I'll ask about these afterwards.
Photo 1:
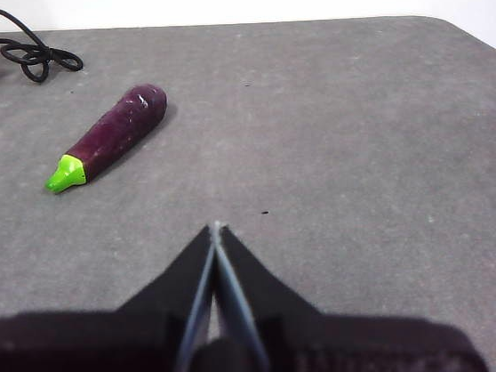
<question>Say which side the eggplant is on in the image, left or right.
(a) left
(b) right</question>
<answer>a</answer>
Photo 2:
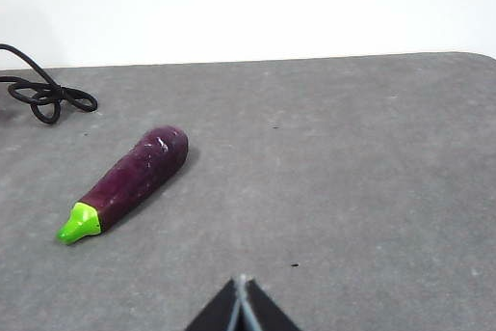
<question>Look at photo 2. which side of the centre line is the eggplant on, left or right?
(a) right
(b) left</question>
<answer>b</answer>
